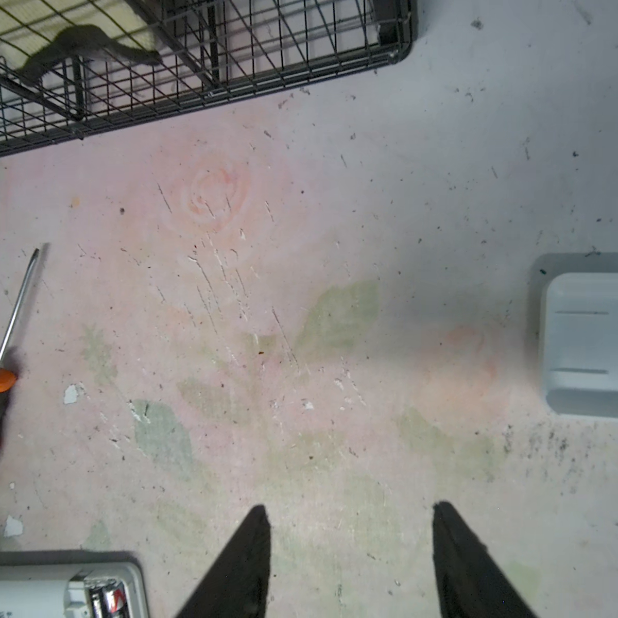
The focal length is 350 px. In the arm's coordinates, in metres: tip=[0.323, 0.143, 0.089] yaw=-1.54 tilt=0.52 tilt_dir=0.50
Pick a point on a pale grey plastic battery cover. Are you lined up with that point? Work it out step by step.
Pale grey plastic battery cover: pixel (587, 345)
Spot straight below the gripper: (382, 432)
Error right in the picture ≈ 0.087 m
Error up in the picture ≈ 0.040 m
Picture right, in the arm's axes = (cos(yaw), sin(yaw)) = (cos(-1.54), sin(-1.54)) = (0.031, -1.000)
Picture up, in the arm's axes = (-sin(yaw), cos(yaw)) = (1.000, 0.031)
Move = error right × picture right + error up × picture up = 0.087 × (0.031, -1.000) + 0.040 × (1.000, 0.031) = (0.043, -0.086) m
Target = tip + move = (0.323, 0.143) + (0.043, -0.086) = (0.366, 0.057) m
Length of the move = √(0.043² + (-0.086)²) = 0.096 m
Lined up (within 0.02 m)? 0.096 ≥ 0.02, so no
